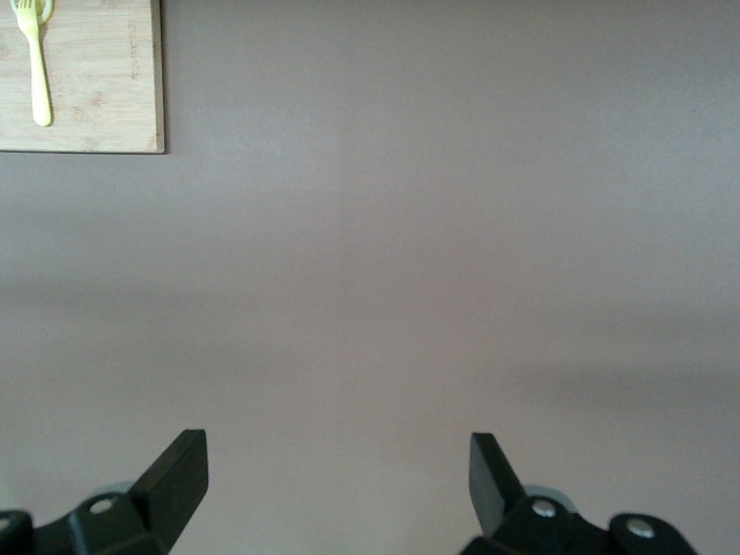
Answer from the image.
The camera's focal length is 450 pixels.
Comparing the surface at (x=685, y=133) with the board near (x=93, y=104), the nearer to the camera is the surface at (x=685, y=133).
The picture puts the surface at (x=312, y=123) at a depth of 0.541 m.
In this image, the depth of the surface at (x=594, y=337) is roughly 0.526 m.
From the camera's viewpoint, the farther of the surface at (x=229, y=532) and the surface at (x=524, y=290) is the surface at (x=229, y=532).
The depth of the surface at (x=154, y=187) is 0.590 m.
The surface at (x=162, y=348) lies at a distance from the board near (x=93, y=104) of about 0.333 m.
The distance separating the surface at (x=594, y=337) and the surface at (x=229, y=532) is roughly 0.582 m.
